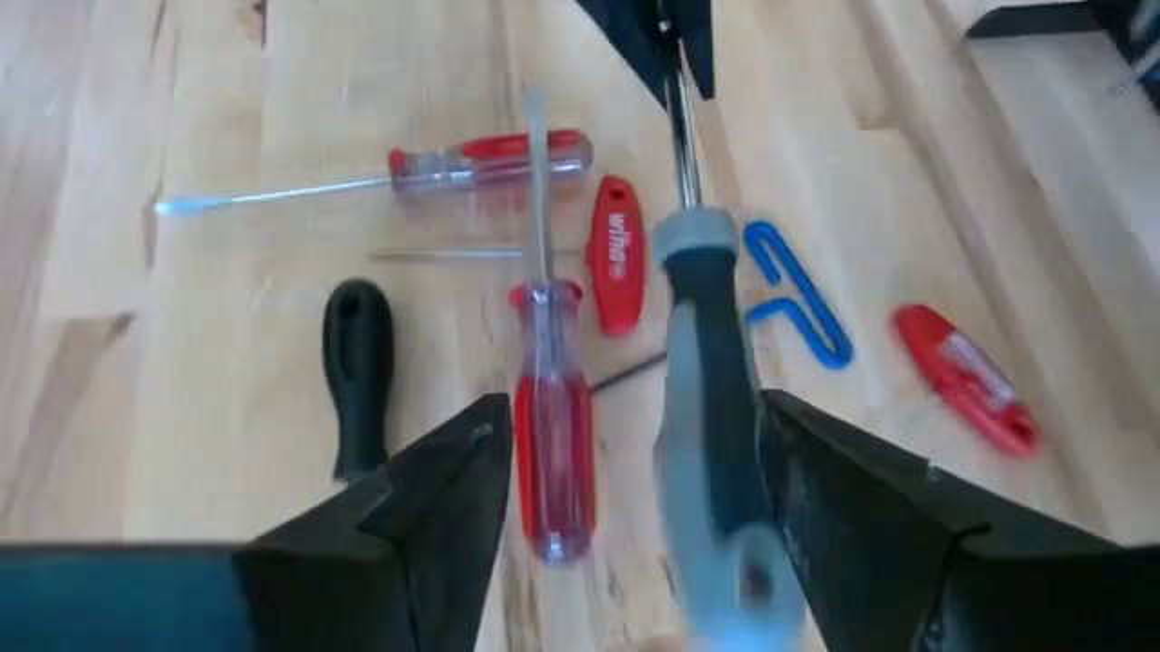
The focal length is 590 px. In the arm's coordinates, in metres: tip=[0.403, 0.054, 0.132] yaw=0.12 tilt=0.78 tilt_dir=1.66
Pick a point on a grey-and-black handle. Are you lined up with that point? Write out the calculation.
Grey-and-black handle: at (713, 399)
Where the gripper would land if lowered vertically: (595, 503)
Gap right in the picture: about 0.018 m
Gap up in the picture: about 0.007 m
Picture right, in the arm's axes = (cos(yaw), sin(yaw)) = (cos(0.12), sin(0.12)) = (0.993, 0.120)
Picture up, in the arm's axes = (-sin(yaw), cos(yaw)) = (-0.120, 0.993)
Move = gap right * picture right + gap up * picture up = 0.018 * (0.993, 0.120) + 0.007 * (-0.120, 0.993) = (0.017, 0.009) m
Goal = tip + move = (0.403, 0.054) + (0.017, 0.009) = (0.420, 0.063) m
Length of the move = sqrt(0.017^2 + 0.009^2) = 0.019 m
Lined up (within 0.02 m)? 0.019 < 0.02, so yes
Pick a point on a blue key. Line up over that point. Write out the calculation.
Blue key: at (796, 288)
Where the gripper would land if lowered vertically: (595, 503)
Gap right in the picture: about 0.097 m
Gap up in the picture: about 0.099 m
Picture right, in the arm's axes = (cos(yaw), sin(yaw)) = (cos(0.12), sin(0.12)) = (0.993, 0.120)
Picture up, in the arm's axes = (-sin(yaw), cos(yaw)) = (-0.120, 0.993)
Move = gap right * picture right + gap up * picture up = 0.097 * (0.993, 0.120) + 0.099 * (-0.120, 0.993) = (0.084, 0.110) m
Goal = tip + move = (0.403, 0.054) + (0.084, 0.110) = (0.487, 0.164) m
Length of the move = sqrt(0.084^2 + 0.110^2) = 0.138 m
Lined up before moving (within 0.02 m)? 0.138 >= 0.02, so no
